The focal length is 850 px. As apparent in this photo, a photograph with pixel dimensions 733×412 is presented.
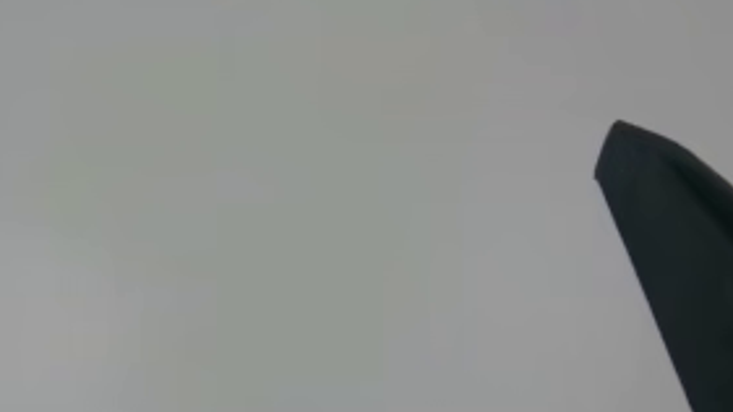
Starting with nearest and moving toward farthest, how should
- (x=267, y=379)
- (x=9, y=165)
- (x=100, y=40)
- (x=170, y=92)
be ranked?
(x=267, y=379) → (x=9, y=165) → (x=170, y=92) → (x=100, y=40)

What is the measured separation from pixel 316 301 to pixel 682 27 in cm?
21.0

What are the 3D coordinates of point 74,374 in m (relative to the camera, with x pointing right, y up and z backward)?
(-0.090, -0.052, -0.250)

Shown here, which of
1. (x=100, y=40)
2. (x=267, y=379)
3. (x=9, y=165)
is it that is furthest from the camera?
(x=100, y=40)

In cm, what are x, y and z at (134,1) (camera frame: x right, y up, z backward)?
(-11.0, 9.7, -38.4)

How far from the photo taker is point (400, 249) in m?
0.292

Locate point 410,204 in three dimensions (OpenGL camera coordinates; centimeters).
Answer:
(1.4, 0.1, -30.5)

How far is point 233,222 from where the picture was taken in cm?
29.4

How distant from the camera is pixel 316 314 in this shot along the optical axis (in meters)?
0.272

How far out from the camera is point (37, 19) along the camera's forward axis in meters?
0.372

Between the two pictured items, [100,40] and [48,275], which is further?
[100,40]

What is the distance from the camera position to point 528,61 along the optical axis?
1.188 ft

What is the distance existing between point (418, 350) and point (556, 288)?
0.168 ft

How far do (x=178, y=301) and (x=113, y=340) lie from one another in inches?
0.98

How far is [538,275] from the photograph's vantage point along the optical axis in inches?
11.32

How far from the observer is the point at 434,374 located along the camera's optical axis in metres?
0.261

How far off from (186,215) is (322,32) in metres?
0.118

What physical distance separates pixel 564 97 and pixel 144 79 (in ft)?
0.554

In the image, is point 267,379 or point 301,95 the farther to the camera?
point 301,95

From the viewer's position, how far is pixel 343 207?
0.303m

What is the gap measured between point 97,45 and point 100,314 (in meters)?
0.146

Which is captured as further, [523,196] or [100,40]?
[100,40]

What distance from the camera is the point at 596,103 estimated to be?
34.7 centimetres
